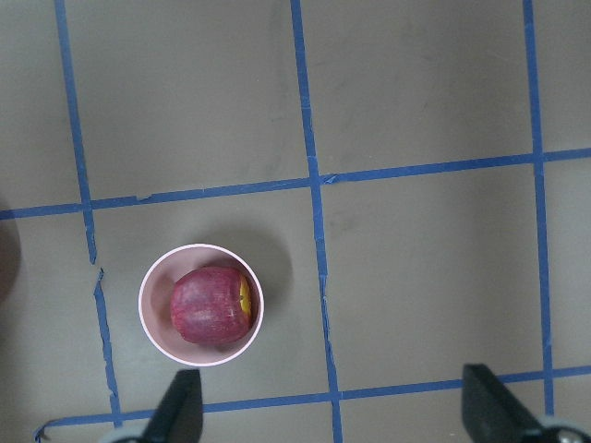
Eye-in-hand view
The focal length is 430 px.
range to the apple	16 inches
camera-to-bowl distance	17 inches
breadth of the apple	3 inches
